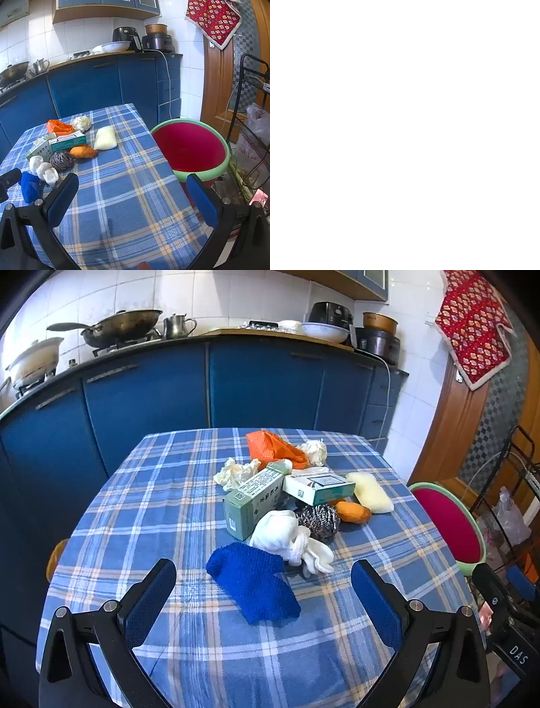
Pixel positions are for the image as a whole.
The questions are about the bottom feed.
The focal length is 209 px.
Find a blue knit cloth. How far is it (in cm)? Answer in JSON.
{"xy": [253, 587], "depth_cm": 16.0}
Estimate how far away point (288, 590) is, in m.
0.16
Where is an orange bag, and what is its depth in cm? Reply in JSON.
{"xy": [273, 448], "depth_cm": 28.6}
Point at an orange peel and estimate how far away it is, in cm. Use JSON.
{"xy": [354, 512], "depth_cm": 23.2}
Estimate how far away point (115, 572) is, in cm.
18.5
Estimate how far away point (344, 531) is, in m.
0.25
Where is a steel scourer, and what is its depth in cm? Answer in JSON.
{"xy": [319, 519], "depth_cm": 21.5}
